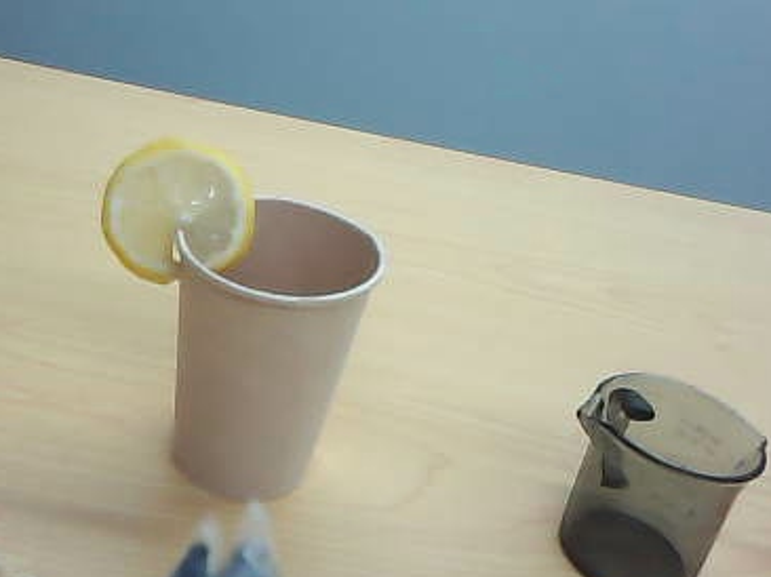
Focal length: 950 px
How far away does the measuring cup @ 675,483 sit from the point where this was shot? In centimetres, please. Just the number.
31.3
